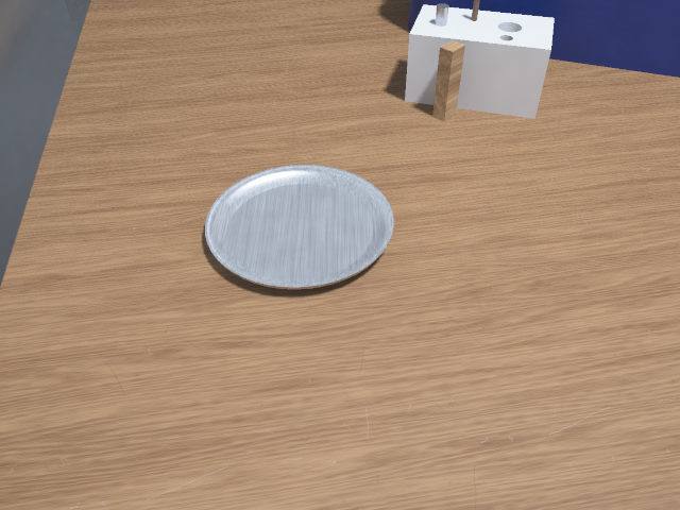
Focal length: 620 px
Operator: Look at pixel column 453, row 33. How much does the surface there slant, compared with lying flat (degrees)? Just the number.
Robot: 2
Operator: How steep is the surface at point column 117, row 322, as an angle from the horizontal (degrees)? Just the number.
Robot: 0
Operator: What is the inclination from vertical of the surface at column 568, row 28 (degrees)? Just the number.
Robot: 0
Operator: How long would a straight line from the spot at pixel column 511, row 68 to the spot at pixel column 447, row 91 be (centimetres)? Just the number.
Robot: 6.7
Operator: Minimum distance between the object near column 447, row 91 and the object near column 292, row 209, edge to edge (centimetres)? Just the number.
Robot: 14.4
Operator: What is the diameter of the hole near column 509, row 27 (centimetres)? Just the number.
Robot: 2.4
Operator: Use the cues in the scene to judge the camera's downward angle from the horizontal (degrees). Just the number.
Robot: 43
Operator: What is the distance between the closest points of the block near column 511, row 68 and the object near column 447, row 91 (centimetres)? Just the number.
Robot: 0.5
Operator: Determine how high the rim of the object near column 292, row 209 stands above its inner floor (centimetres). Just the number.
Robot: 0.9
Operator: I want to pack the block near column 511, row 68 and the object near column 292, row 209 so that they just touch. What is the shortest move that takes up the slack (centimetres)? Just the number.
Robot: 15.9
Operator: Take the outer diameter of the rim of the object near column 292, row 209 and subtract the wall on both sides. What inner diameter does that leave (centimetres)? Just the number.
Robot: 15.2
